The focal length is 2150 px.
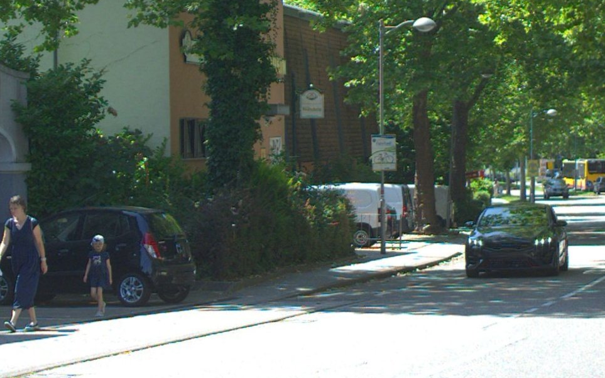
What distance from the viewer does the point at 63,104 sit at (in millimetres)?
37607

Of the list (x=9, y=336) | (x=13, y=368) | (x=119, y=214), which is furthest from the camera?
(x=119, y=214)

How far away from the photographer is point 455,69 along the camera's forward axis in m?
70.0

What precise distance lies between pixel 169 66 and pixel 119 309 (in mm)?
16541

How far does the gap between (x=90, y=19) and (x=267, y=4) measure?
12.7ft

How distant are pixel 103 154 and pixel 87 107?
87cm

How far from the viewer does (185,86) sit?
4637cm

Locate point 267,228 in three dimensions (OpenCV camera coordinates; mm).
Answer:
(-621, 702, 38192)

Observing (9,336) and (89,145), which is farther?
(89,145)

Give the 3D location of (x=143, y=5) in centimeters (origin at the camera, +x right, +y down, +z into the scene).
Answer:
(-343, -394, 4653)

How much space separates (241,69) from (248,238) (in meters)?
4.69

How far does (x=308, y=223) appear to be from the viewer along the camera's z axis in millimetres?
41654

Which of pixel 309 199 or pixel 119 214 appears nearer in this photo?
pixel 119 214

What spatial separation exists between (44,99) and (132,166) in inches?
78.5

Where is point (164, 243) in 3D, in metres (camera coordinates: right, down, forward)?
(-2.13, 0.83, 33.06)

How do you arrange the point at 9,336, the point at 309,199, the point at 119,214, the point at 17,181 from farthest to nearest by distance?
the point at 309,199 > the point at 17,181 > the point at 119,214 > the point at 9,336

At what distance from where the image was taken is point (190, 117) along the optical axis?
4640 centimetres

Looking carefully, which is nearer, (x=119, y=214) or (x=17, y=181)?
(x=119, y=214)

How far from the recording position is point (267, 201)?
38712mm

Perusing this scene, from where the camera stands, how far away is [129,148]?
3757 centimetres

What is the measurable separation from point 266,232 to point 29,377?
18542 mm

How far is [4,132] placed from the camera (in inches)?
1473

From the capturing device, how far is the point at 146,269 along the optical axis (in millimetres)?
33306
